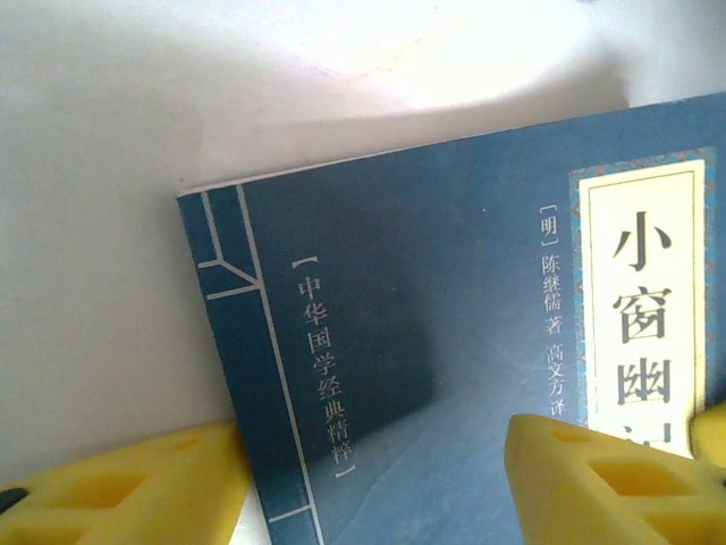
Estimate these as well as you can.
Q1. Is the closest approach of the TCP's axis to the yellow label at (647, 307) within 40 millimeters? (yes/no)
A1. no

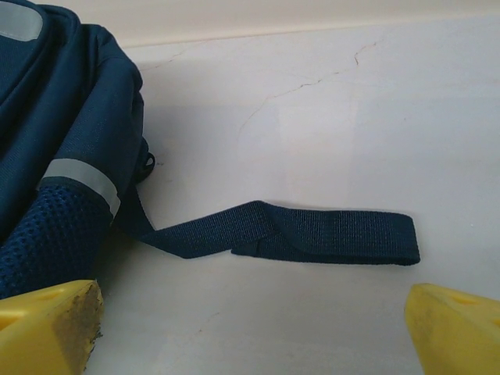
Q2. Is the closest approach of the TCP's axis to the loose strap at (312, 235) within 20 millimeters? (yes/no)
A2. no

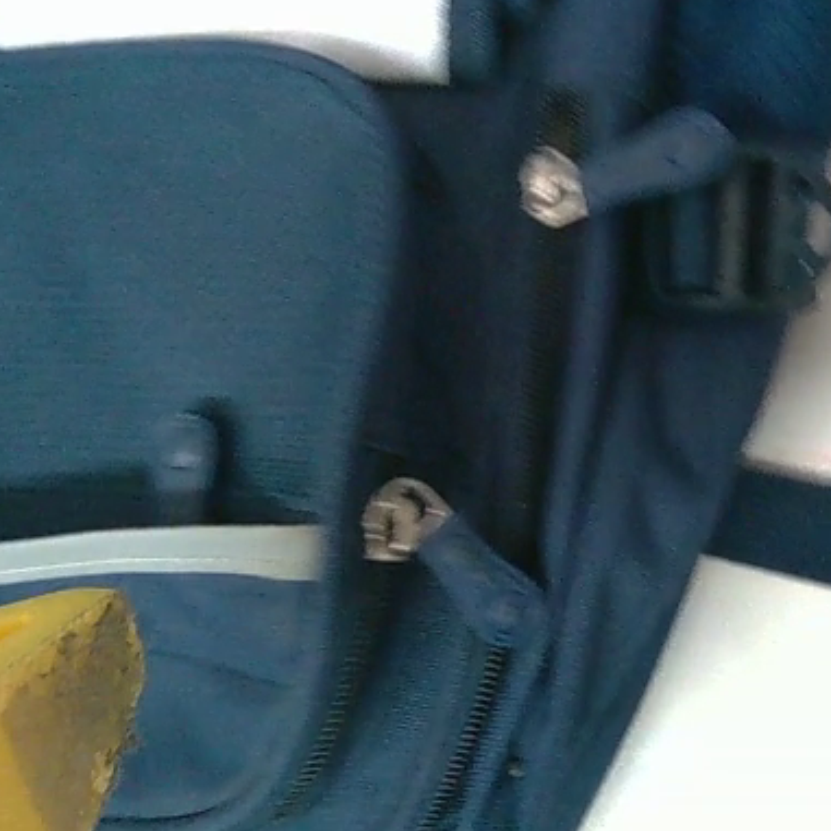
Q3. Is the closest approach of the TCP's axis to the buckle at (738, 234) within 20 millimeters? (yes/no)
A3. no

